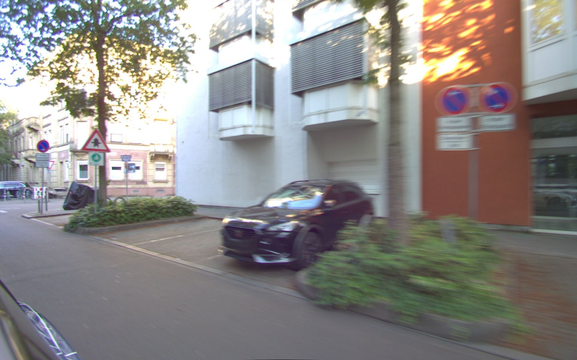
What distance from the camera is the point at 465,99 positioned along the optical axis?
235 inches

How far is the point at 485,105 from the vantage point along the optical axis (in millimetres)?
5929

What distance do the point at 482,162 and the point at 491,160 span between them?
0.21 meters

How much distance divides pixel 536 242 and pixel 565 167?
1157 cm

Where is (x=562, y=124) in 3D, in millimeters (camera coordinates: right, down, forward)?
(8603, -1650, 9261)

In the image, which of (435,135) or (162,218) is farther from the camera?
(162,218)

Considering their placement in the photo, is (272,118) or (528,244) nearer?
(528,244)

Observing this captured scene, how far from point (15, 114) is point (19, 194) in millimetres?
17951

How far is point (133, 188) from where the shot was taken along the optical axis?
29665 millimetres

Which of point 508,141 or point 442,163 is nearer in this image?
point 508,141

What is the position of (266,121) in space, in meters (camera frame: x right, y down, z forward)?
(-0.75, -2.38, 12.71)

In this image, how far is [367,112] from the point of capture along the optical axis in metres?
9.20

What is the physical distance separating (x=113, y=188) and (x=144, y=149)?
469cm

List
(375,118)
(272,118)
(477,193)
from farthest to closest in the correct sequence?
(272,118) → (375,118) → (477,193)

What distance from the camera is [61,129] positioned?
30.4 m

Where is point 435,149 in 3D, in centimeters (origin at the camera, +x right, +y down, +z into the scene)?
(467, -89, 922)

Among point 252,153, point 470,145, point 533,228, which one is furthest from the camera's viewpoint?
point 252,153

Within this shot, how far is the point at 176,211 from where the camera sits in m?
11.5

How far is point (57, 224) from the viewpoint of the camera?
11165mm

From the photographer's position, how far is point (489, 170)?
27.6 ft

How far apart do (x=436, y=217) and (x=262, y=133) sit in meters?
7.11

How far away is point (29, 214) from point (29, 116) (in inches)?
1286

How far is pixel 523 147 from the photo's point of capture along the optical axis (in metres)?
7.94
